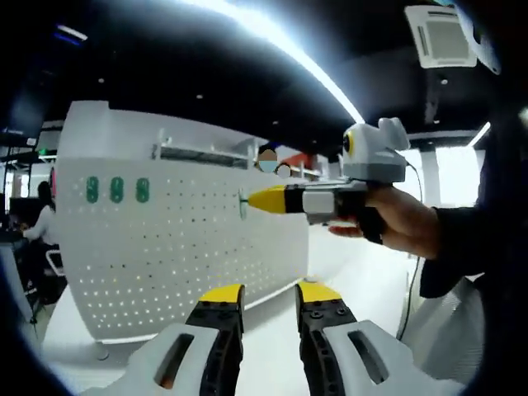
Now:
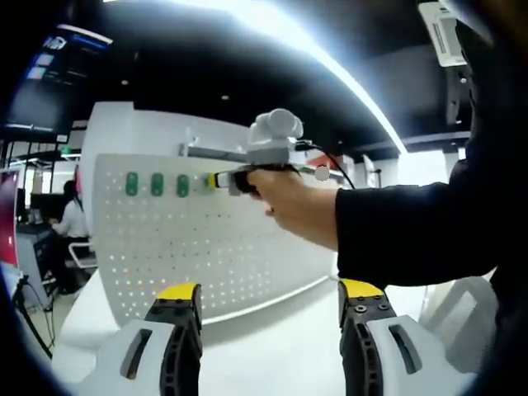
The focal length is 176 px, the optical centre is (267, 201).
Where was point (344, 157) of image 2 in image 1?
[318, 156]
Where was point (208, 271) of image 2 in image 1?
[185, 278]
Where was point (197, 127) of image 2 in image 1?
[170, 127]
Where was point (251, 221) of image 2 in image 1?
[225, 225]
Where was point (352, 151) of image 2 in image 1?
[327, 150]
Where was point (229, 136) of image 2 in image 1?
[203, 136]
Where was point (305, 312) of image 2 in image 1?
[286, 314]
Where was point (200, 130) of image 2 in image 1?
[172, 130]
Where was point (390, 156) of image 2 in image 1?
hidden
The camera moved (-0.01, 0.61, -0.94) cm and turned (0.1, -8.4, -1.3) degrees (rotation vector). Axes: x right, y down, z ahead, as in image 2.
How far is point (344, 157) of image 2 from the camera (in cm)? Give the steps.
Match in image 1: (318, 156)
Lens distortion: too large to triangulate
Depth by eye ≈ 480.8 cm
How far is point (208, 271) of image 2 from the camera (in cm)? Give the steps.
Match in image 1: (185, 278)
Lens distortion: too large to triangulate
Depth by eye ≈ 33.8 cm
